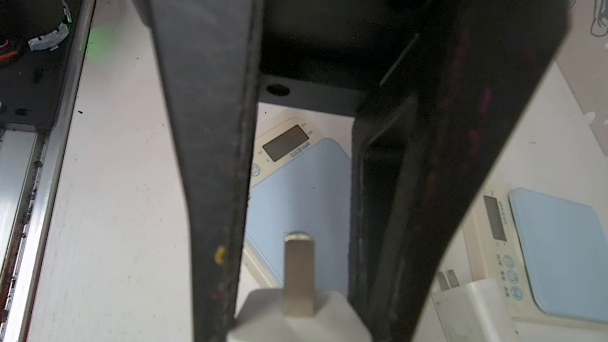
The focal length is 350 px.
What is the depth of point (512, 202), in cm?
37.5
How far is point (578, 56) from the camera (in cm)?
61.3
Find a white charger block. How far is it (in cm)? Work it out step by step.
Location: (471, 310)
Edge pixels: (444, 333), (508, 312)
Span in the image = √((508 − 444)² + (333 − 312)²) = 67 px
Real span ≈ 5.5 cm
Distance = focal length × real span / span in the image = 350 × 5.5 / 67 = 28.7 cm
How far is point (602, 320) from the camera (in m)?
0.341
